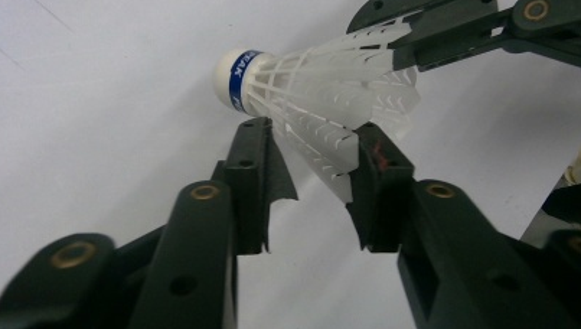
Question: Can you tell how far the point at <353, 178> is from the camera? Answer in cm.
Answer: 10.1

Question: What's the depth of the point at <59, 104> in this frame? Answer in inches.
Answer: 6.3

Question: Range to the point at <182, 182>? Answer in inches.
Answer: 6.5

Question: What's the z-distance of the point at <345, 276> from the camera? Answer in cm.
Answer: 17.4

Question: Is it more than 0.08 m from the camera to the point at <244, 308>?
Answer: yes

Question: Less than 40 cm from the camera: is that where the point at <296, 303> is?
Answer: yes

